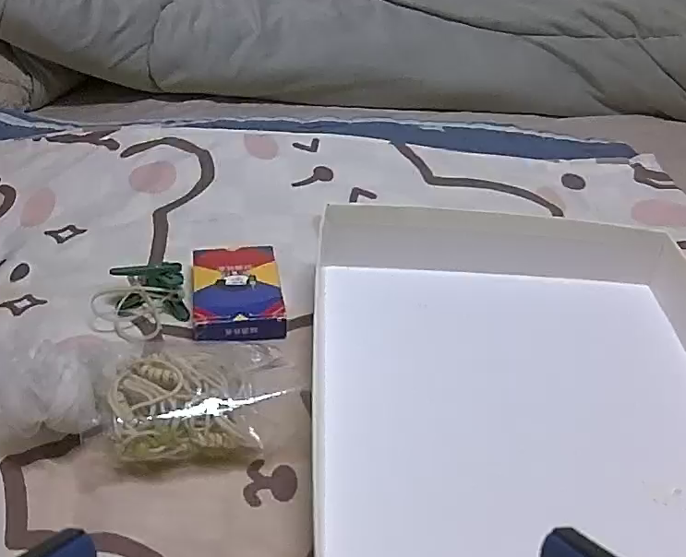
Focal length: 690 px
What's the straight distance from the empty white box at (494, 406) over to the spot at pixel (646, 212)?
308 millimeters
For this image, determine the depth of the empty white box at (494, 406).
396 millimeters
From the camera, how far is the spot at pixel (316, 77)?
780 millimeters
